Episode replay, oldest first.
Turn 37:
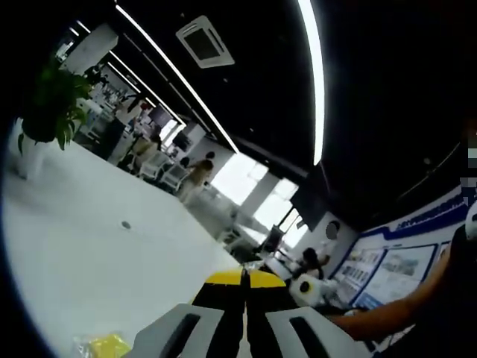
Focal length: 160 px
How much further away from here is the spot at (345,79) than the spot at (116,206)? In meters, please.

The depth of the spot at (345,79) exceeds that of the spot at (116,206) by 0.78 meters.

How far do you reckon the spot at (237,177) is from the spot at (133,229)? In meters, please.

The distance from the spot at (237,177) to the spot at (133,229) is 5.09 meters.

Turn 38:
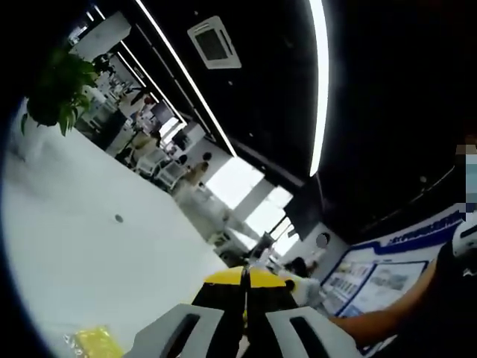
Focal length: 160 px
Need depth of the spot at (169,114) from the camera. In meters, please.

In camera coordinates, the spot at (169,114) has a depth of 2.75 meters.

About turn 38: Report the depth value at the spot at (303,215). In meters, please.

Looking through the camera, the spot at (303,215) is about 1.13 meters away.

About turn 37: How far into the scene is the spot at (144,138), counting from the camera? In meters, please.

From the lens, the spot at (144,138) is about 2.50 meters away.

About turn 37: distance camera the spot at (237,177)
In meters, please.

The distance from the camera to the spot at (237,177) is 5.50 meters.

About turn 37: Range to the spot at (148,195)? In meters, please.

From the lens, the spot at (148,195) is about 0.84 meters away.

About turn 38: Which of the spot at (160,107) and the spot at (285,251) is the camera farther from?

Of the spot at (160,107) and the spot at (285,251), the camera is farther from the spot at (285,251).

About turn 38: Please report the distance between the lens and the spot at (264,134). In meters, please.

The camera is separated from the spot at (264,134) by 3.65 meters.

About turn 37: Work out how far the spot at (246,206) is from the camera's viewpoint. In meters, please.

The spot at (246,206) lies at roughly 5.15 meters from the camera.

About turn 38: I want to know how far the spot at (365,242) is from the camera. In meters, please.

Judging by eye, the spot at (365,242) is 2.94 meters from the camera.

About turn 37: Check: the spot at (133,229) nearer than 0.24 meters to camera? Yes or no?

no

